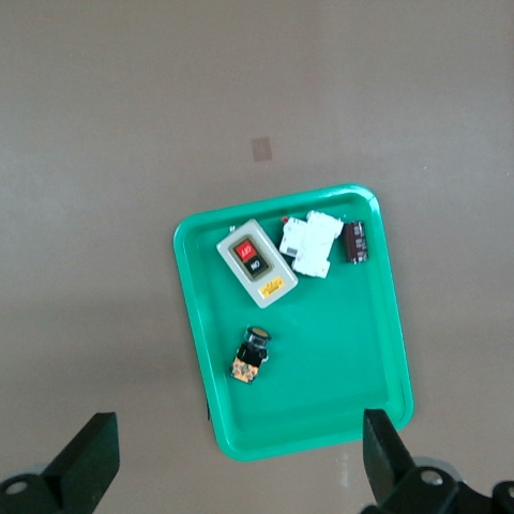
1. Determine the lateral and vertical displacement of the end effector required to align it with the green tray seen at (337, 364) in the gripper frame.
right 10.3 centimetres, down 11.2 centimetres
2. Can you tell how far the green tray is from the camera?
56.2 centimetres
